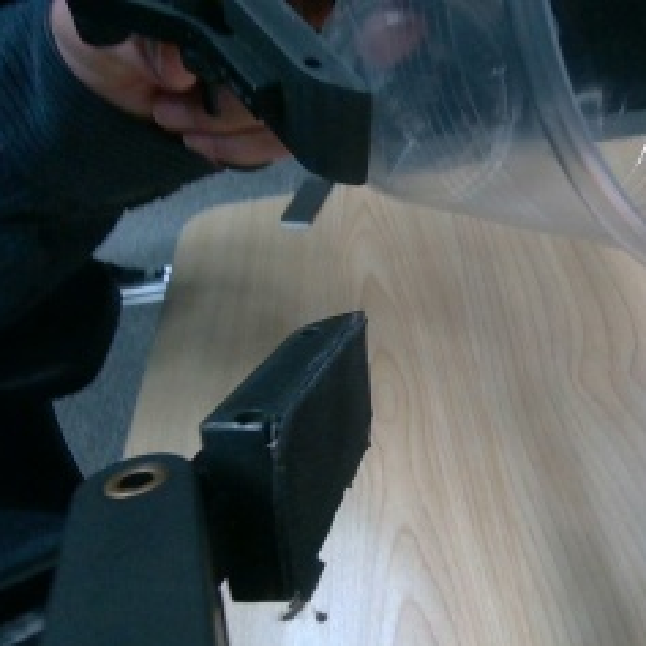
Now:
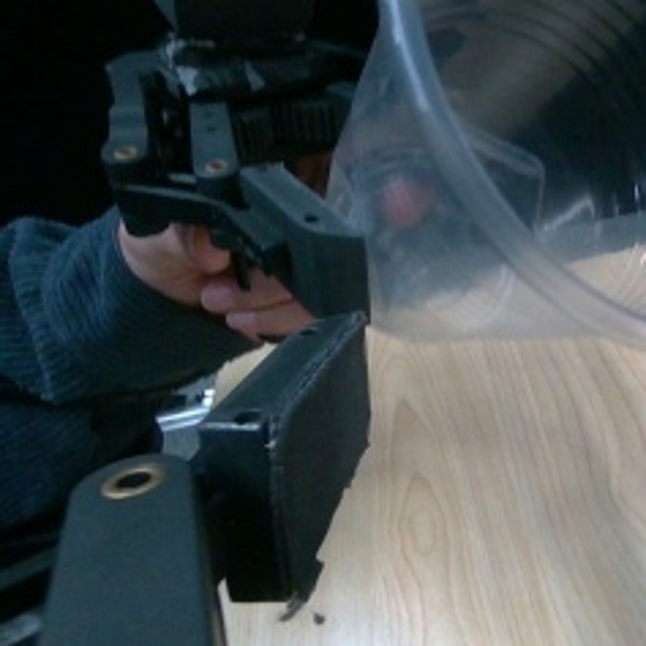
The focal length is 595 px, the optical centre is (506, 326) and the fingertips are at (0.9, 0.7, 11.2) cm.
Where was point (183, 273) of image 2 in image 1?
[134, 83]
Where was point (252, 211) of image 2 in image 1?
[236, 37]
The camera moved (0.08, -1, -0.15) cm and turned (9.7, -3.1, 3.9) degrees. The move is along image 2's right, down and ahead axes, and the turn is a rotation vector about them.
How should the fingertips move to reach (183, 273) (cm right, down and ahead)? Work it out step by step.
In image 1: (134, 83)
Lens distortion: too large to triangulate
Estimated depth ≈ 19.2 cm
Right of the camera = (x − centre x) × depth / focal length = (183 − 506) × 19.2 / 595 = -10.4 cm
Down from the camera = (y − centre y) × depth / focal length = (273 − 326) × 19.2 / 595 = -1.7 cm
Offset = (right, down, depth) − fingertips = (-10.4, -1.7, 19.2) − (0.9, 0.7, 11.2) = (-11.3, -2.4, 8.0) cm
Between the fingers? no
